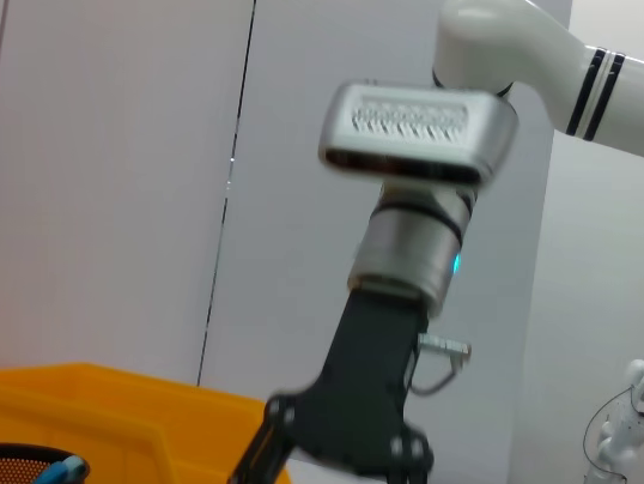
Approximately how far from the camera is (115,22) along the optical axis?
710mm

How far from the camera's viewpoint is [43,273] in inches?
25.76

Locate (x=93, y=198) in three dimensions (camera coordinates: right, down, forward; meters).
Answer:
(-0.217, -0.042, 0.705)

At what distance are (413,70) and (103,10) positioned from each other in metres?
0.377

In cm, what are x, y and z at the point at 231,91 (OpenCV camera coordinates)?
(-11.4, -19.0, 93.2)

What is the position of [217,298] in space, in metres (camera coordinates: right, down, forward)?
(-0.134, 0.073, 0.934)

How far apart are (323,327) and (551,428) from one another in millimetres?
1413

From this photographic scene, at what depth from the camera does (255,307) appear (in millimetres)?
921

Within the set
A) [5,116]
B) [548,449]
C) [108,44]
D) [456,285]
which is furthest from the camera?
[548,449]

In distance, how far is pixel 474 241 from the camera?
0.860 meters

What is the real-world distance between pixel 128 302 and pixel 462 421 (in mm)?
401

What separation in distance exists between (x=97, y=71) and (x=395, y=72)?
370 millimetres

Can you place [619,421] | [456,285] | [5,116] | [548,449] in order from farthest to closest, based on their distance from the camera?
[548,449]
[619,421]
[456,285]
[5,116]

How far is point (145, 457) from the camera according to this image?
44.9 centimetres

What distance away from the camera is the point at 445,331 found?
0.859 meters

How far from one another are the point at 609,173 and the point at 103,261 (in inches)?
68.80

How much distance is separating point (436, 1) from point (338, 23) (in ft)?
0.406

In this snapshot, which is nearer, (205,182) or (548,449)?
(205,182)

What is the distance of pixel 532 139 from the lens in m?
0.857

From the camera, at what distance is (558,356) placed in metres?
2.084

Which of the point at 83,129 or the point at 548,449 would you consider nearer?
the point at 83,129

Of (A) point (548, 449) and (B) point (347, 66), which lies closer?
(B) point (347, 66)

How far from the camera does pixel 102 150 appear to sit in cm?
71.1
